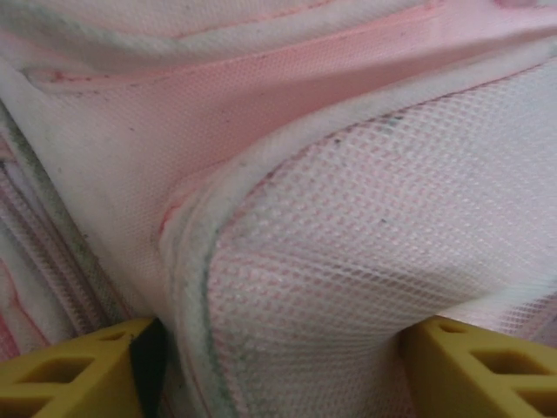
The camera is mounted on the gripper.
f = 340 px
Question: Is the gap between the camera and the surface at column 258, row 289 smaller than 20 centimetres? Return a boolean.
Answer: True

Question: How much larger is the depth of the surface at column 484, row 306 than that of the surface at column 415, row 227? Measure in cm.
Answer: Approx. 2.1 centimetres.

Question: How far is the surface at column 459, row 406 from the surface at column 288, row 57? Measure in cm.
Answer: Approx. 8.7 centimetres.

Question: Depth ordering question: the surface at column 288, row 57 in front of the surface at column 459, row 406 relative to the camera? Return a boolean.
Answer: False

